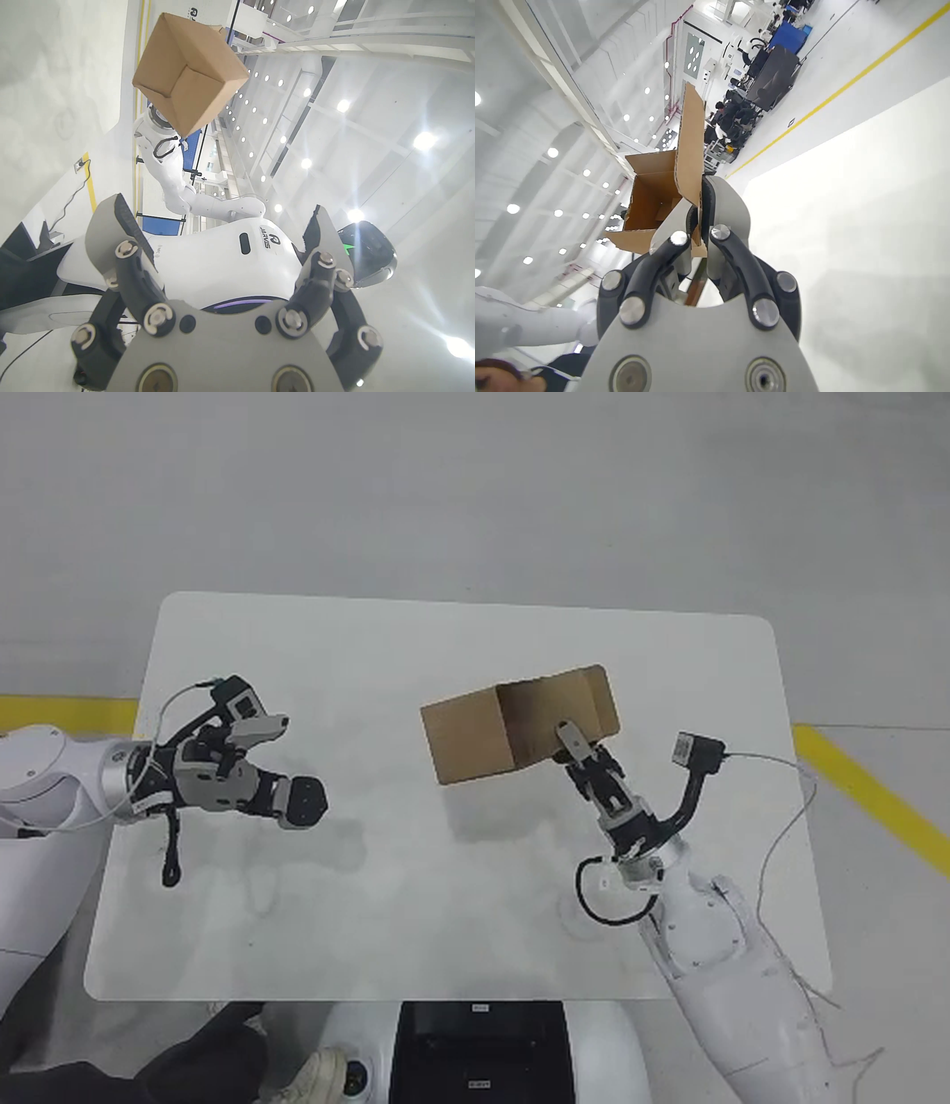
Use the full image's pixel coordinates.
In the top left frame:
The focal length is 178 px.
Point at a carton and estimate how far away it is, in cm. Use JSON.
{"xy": [189, 79], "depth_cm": 17.6}
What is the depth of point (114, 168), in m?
2.319
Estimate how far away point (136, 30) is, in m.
2.021
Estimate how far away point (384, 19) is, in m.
2.748
